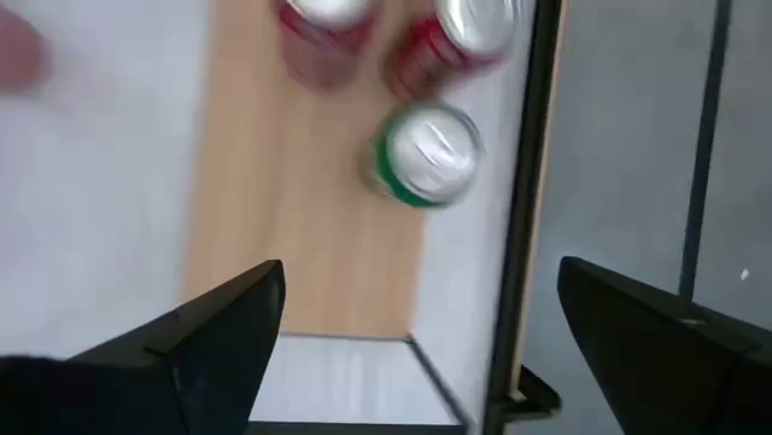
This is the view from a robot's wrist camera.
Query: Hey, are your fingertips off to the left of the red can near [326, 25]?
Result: No.
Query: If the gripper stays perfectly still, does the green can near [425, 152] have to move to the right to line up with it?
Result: No.
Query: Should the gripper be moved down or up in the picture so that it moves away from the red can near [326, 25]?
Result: Down.
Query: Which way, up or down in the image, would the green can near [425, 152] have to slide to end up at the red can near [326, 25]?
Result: Up.
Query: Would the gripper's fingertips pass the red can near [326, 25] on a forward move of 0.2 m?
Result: Yes.
